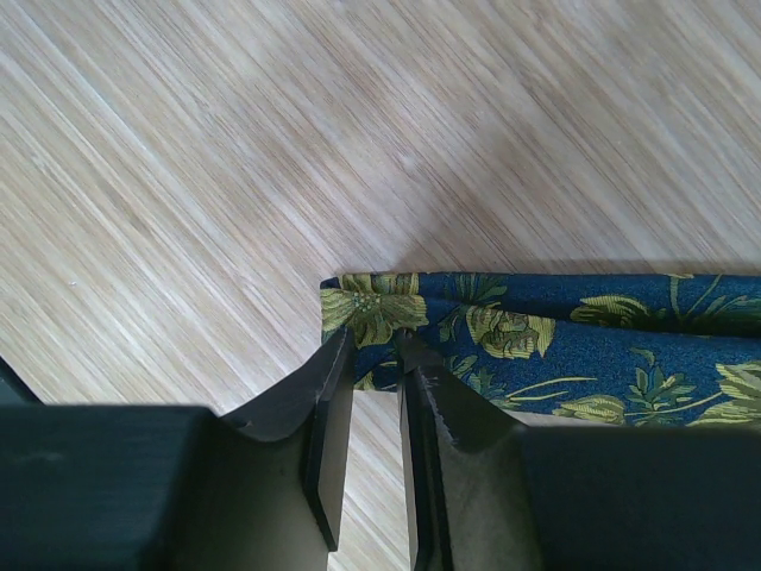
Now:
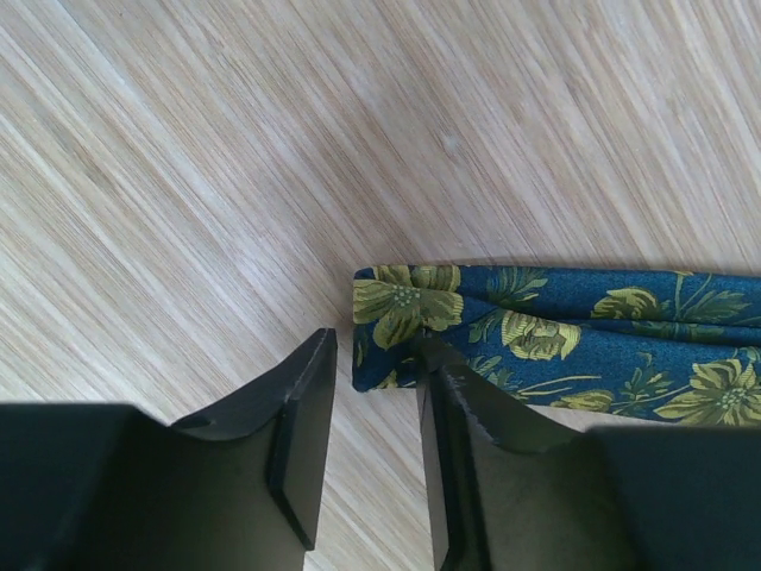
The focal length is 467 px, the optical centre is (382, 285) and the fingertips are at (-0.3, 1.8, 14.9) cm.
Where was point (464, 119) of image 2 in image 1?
[419, 137]
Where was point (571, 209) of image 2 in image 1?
[547, 215]
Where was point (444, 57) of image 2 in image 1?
[390, 80]
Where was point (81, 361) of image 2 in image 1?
[146, 371]
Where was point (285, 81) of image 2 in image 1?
[258, 127]
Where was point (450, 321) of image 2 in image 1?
[417, 323]
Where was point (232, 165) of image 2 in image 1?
[228, 205]
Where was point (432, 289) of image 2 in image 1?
[392, 294]
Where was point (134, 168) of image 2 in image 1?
[161, 215]
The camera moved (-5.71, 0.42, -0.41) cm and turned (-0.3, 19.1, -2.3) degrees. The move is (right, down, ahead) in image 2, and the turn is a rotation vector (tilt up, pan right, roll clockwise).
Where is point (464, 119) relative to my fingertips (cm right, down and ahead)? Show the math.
In image 1: (419, 137)
Lens distortion: small
With the camera's turn undone = (419, 137) rotated by (0.3, -19.1, 2.3) degrees = (267, 129)
Shift in x = 267 - 464 = -197 px
Pixels from centre = 267 - 382 = -115 px
Depth = (focal length * move right - pixels from centre * move ahead) / shift = (467 * (-5.71) - (-115) * (-0.41)) / (-197) = (-2666.57 - 47.15) / (-197) = -2713.72 / (-197) = 13.8 cm
Right of the camera = (x - centre x) * depth / focal length = (464 - 382) * 13.8 / 467 = 2.4 cm
Down from the camera = (y - centre y) * depth / focal length = (119 - 285) * 13.8 / 467 = -4.9 cm
Offset = (right, down, depth) - fingertips = (2.4, -4.9, 13.8) - (-0.3, 1.8, 14.9) = (2.7, -6.7, -1.1) cm
If I closed now, would that point be between the fingertips? no
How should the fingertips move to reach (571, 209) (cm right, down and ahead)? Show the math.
In image 1: (547, 215)
Lens distortion: small
With the camera's turn undone = (547, 215) rotated by (0.3, -19.1, 2.3) degrees = (388, 220)
Shift in x = 388 - 571 = -183 px
Pixels from centre = 388 - 382 = 6 px
Depth = (focal length * move right - pixels from centre * move ahead) / shift = (467 * (-5.71) - 6 * (-0.41)) / (-183) = (-2666.57 - (-2.46)) / (-183) = -2664.11 / (-183) = 14.6 cm
Right of the camera = (x - centre x) * depth / focal length = (571 - 382) * 14.6 / 467 = 5.9 cm
Down from the camera = (y - centre y) * depth / focal length = (209 - 285) * 14.6 / 467 = -2.4 cm
Offset = (right, down, depth) - fingertips = (5.9, -2.4, 14.6) - (-0.3, 1.8, 14.9) = (6.2, -4.2, -0.3) cm
If I closed now, would that point be between the fingertips? no
